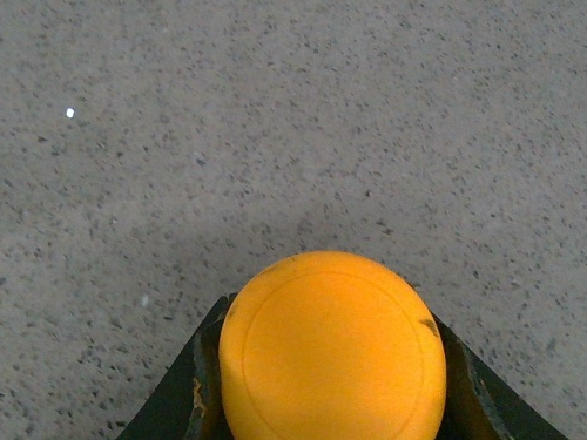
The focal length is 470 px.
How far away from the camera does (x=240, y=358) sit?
0.245 feet

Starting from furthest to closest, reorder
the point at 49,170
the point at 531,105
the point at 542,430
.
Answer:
the point at 531,105 > the point at 49,170 > the point at 542,430

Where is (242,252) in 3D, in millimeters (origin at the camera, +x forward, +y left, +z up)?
(176, 19, -12)

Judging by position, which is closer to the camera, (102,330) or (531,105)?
(102,330)

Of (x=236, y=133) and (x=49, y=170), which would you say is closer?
(x=49, y=170)

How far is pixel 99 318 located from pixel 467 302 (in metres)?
0.135

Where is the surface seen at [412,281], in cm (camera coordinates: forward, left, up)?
(18.3, -4.5, -2.3)

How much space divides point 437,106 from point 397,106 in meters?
0.021

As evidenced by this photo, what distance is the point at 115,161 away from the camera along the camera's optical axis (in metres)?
0.182

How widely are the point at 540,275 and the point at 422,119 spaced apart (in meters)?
0.085

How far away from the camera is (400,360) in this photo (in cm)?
7.5

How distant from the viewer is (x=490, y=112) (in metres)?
0.232

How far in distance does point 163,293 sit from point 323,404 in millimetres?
104

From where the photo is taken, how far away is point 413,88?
0.231 meters

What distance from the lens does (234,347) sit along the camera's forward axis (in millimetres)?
76

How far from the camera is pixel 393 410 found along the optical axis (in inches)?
2.81

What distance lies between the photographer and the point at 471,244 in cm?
19.5

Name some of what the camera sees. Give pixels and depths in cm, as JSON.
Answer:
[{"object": "yellow button", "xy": [332, 370], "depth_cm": 7.3}]
